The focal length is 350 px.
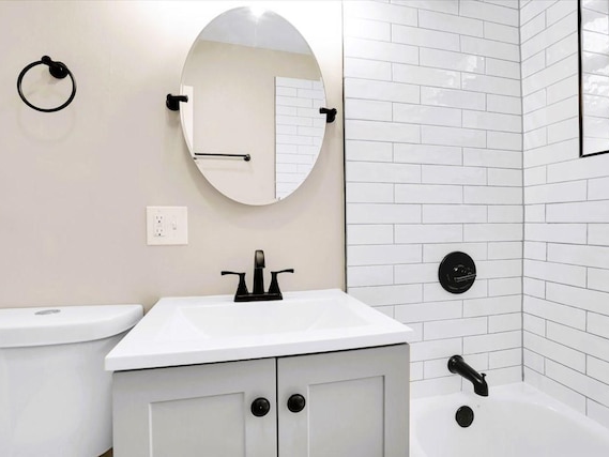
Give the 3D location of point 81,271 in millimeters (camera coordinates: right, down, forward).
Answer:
(-744, 143, 1165)

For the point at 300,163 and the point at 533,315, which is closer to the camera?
the point at 300,163

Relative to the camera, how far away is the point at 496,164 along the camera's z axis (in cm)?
154

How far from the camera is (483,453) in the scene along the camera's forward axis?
141cm

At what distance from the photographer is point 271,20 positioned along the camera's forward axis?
1.28 metres

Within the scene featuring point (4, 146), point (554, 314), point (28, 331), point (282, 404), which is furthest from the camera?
point (554, 314)

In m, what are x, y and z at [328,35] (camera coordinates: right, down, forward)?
(0.09, -0.75, 1.36)

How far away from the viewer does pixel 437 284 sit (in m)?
1.47

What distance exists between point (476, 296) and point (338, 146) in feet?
2.95

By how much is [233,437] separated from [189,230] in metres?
0.70

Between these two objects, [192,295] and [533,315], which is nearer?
[192,295]

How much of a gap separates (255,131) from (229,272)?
52 centimetres

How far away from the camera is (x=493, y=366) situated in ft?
5.10

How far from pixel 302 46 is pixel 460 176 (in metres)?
0.84

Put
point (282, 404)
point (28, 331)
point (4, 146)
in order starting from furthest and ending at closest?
point (4, 146), point (28, 331), point (282, 404)

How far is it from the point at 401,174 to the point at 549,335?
0.93 metres

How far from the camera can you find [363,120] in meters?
1.37

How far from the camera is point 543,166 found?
1485 mm

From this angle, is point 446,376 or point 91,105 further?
point 446,376

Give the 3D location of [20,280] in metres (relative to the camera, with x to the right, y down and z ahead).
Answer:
(-0.92, 0.17, 1.13)

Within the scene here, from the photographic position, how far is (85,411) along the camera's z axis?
97 centimetres

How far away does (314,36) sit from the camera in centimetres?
134

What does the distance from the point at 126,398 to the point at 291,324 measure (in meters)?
0.55
